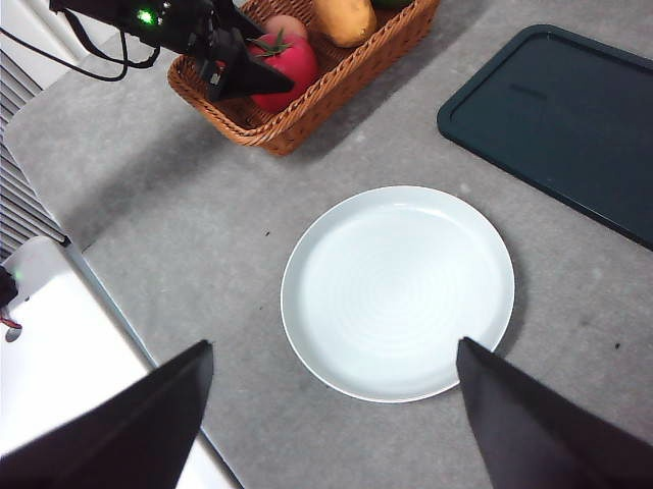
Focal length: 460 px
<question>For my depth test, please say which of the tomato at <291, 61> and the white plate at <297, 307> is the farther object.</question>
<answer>The tomato</answer>
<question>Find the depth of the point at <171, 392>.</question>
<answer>About 3.8 in</answer>
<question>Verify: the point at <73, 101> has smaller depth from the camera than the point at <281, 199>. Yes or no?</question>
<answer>No</answer>
